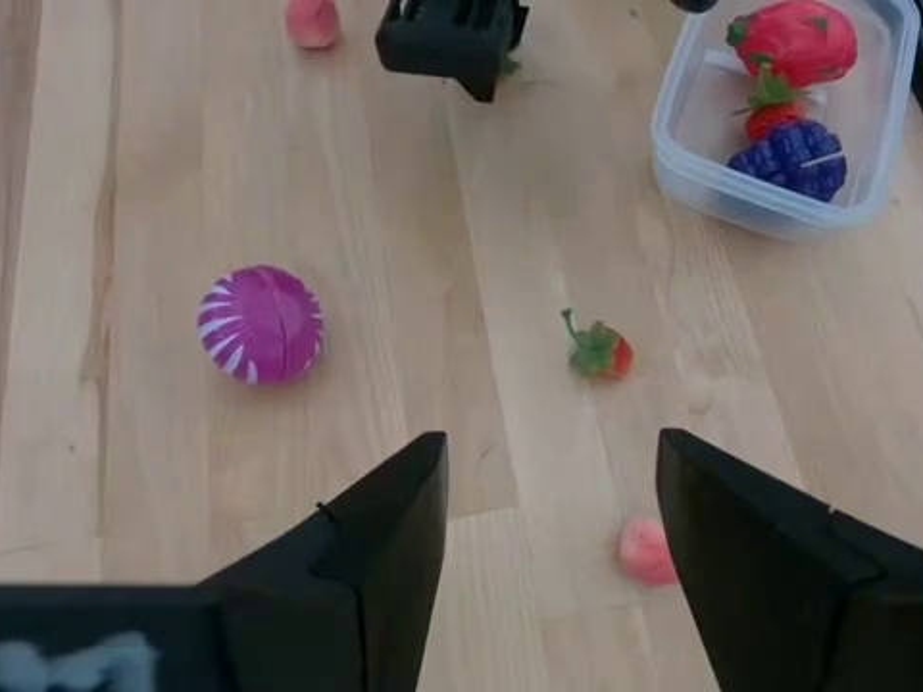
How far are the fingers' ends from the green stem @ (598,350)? 203 millimetres
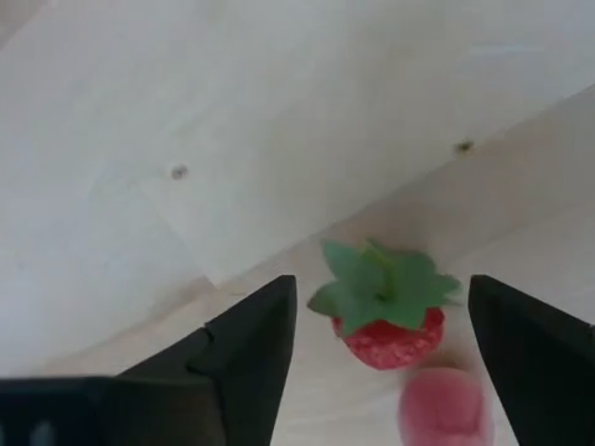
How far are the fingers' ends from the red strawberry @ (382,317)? 14 millimetres
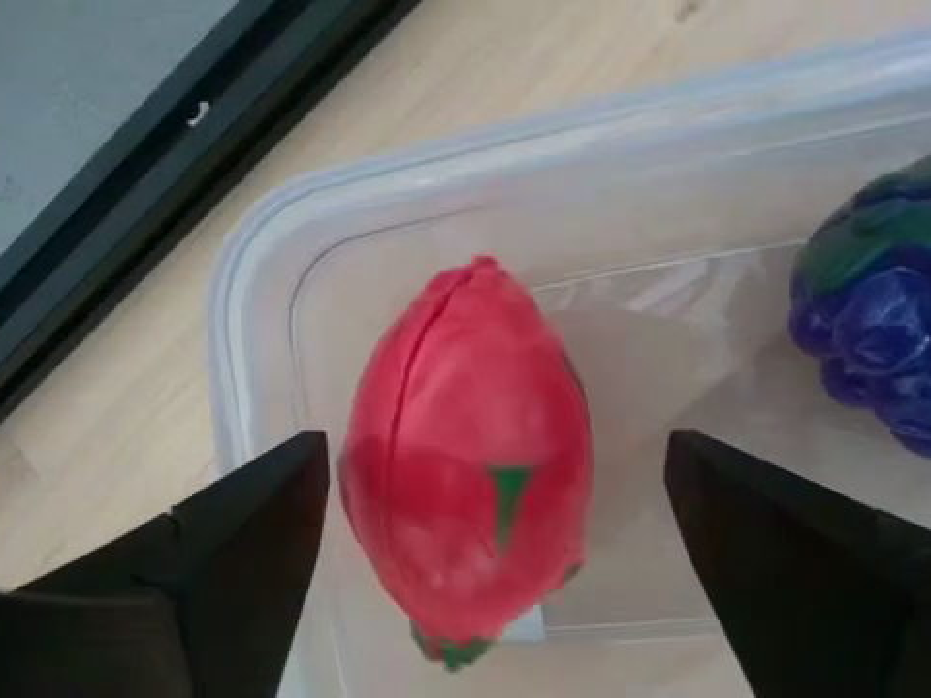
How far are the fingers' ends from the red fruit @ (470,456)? 14 millimetres
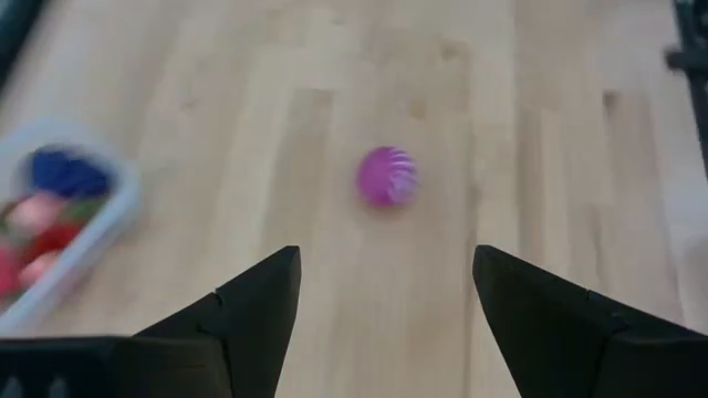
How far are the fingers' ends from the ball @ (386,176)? 207 millimetres
